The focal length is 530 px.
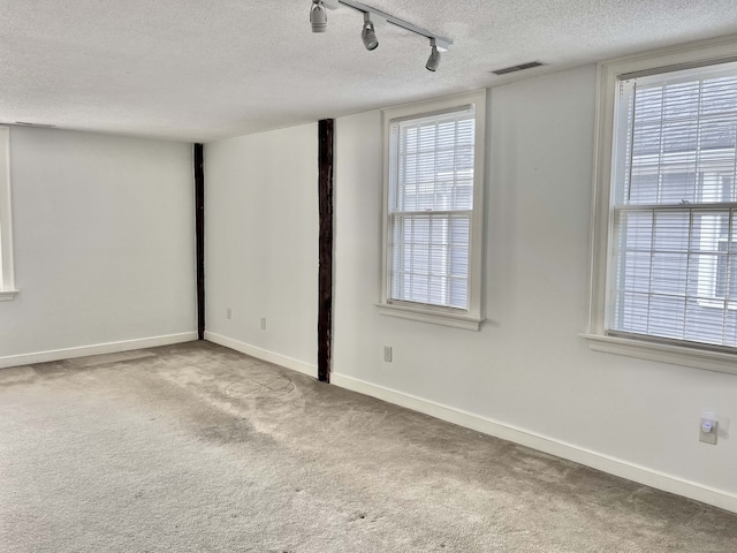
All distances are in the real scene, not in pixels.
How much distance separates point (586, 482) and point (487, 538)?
0.84 m

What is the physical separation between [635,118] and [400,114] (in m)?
1.67

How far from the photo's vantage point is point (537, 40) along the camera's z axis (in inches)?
102

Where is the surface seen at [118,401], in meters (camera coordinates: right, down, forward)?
(-1.94, 0.97, 4.13)

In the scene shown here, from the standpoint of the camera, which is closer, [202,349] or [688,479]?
[688,479]

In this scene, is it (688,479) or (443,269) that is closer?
(688,479)

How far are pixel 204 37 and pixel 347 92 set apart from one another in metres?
1.25

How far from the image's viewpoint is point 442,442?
341 cm

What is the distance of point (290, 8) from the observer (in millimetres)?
2191

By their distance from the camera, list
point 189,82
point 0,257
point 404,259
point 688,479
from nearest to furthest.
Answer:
point 688,479
point 189,82
point 404,259
point 0,257

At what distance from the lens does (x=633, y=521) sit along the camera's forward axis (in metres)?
2.51

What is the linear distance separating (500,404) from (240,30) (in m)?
2.67

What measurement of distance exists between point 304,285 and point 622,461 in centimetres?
295

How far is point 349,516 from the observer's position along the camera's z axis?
8.32 ft

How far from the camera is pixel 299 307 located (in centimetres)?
498

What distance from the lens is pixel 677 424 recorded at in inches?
109

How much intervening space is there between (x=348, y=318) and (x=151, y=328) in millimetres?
2716

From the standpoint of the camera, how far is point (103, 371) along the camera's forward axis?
4.96 metres

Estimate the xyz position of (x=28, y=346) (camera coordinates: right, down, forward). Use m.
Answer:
(-3.30, 0.68, 5.18)

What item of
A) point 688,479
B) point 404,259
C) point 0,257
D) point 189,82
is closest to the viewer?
point 688,479

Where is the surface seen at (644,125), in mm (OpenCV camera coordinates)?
(1454, -799, 2818)

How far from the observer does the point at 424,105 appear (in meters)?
3.79

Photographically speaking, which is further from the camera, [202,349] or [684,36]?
[202,349]
